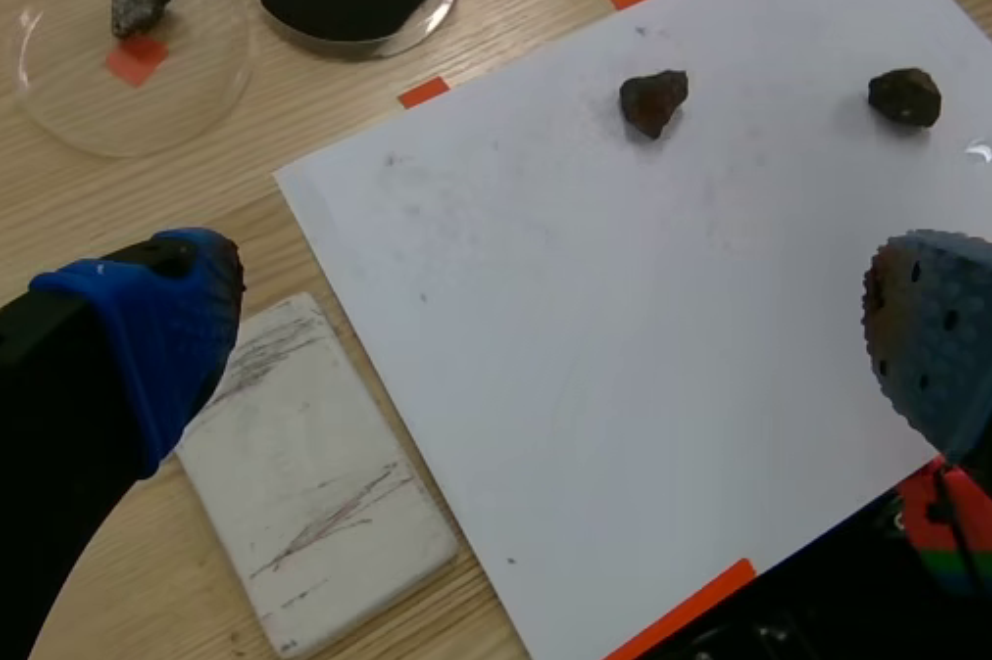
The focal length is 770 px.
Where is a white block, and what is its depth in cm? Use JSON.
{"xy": [316, 476], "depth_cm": 24.7}
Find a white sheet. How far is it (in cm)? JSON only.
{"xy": [679, 300], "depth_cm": 28.6}
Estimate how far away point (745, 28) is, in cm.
33.1
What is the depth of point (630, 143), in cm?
30.8
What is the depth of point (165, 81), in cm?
30.6
